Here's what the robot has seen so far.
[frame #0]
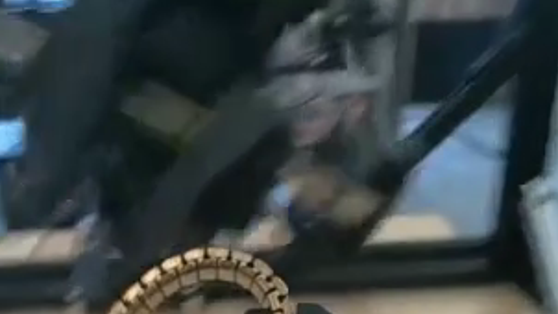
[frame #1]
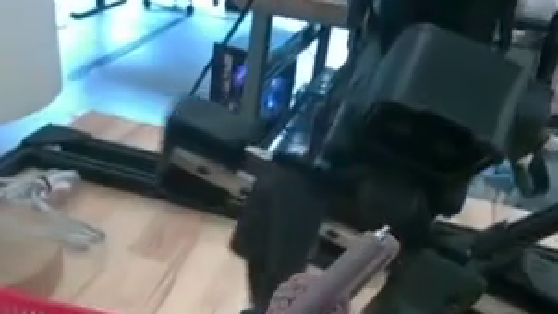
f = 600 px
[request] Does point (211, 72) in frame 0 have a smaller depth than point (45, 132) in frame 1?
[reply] Yes.
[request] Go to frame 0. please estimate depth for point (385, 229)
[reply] 69.5cm.
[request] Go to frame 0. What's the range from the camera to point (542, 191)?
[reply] 55.3cm.
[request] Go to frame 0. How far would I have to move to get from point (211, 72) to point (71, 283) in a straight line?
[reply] 40.8cm.
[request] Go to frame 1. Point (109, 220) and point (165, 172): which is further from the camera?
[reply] Point (109, 220).
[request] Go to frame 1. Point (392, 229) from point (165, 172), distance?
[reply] 10.0cm.
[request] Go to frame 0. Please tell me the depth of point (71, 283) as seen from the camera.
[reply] 55.0cm.
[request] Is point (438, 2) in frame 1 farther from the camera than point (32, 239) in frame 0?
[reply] No.
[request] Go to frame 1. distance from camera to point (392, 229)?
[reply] 23.8cm.
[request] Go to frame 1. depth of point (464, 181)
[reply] 23.6cm.
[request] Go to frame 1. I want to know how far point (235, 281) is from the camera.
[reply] 55.1cm.
